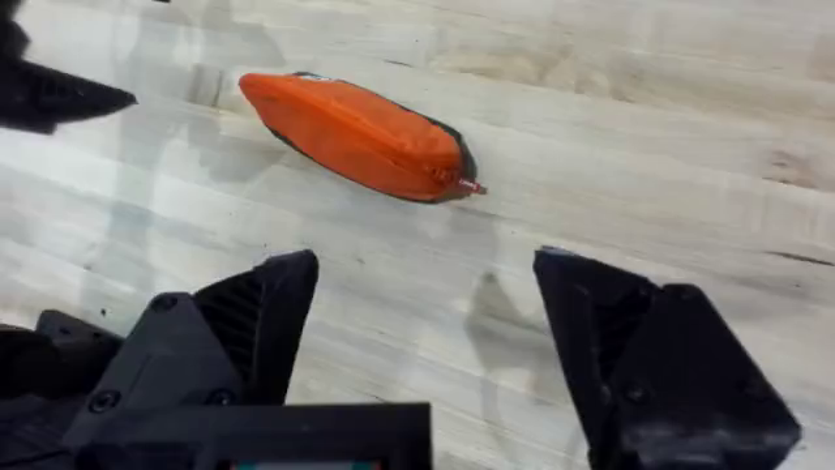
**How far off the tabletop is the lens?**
The camera is at 45.7cm.

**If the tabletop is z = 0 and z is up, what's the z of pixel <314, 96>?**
Its height is 9.5cm.

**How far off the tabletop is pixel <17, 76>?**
Its height is 23.0cm.

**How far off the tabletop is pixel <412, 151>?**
Its height is 8.3cm.

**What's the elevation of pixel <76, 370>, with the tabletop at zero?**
Its height is 4.8cm.

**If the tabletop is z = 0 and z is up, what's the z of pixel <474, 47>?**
Its height is 0.0cm.

